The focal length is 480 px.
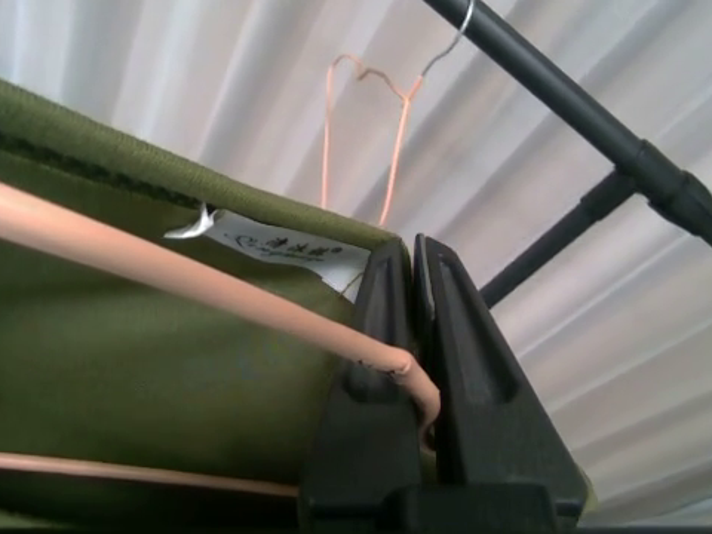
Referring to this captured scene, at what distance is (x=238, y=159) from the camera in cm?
133.6

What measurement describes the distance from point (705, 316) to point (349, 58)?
3.347 ft

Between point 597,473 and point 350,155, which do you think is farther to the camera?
point 597,473

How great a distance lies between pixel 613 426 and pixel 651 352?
313mm

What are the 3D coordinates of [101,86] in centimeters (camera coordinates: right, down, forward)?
(-70.4, -50.0, 134.4)

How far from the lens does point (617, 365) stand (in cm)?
125.4

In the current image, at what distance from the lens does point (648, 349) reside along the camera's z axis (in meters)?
1.20

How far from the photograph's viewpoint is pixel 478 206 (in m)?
1.14

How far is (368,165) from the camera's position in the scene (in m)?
1.21

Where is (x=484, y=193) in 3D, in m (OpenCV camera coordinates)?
(0.297, -0.170, 1.107)

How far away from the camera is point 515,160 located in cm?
105.4

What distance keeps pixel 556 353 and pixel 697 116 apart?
2.212 ft

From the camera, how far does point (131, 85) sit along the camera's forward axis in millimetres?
1337

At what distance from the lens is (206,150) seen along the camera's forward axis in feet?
4.30

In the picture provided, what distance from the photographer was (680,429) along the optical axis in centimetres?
130.4

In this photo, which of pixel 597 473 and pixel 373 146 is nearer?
pixel 373 146

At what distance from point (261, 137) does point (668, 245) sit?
1.02m

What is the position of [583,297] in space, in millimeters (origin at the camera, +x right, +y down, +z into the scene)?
(566, 75, 1177)

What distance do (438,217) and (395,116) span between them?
0.848 ft

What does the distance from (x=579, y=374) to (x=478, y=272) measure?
0.44 m

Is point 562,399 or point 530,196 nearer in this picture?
point 530,196
